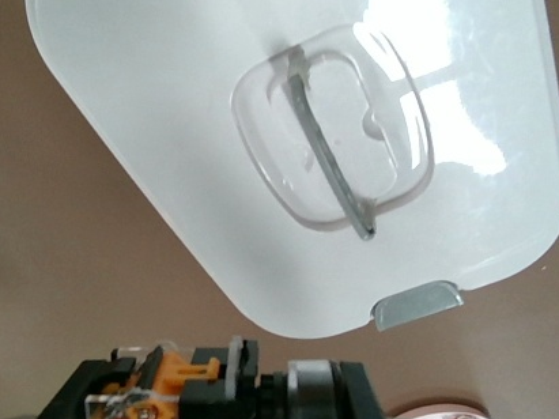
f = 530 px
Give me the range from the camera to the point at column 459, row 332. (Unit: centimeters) 66 centimeters
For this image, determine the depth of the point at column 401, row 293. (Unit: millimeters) 382 millimeters
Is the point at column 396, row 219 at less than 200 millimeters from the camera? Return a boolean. false
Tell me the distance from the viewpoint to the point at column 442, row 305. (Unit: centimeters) 39 centimeters
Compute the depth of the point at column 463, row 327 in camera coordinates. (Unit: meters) 0.66 meters
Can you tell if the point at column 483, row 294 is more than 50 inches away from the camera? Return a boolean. false
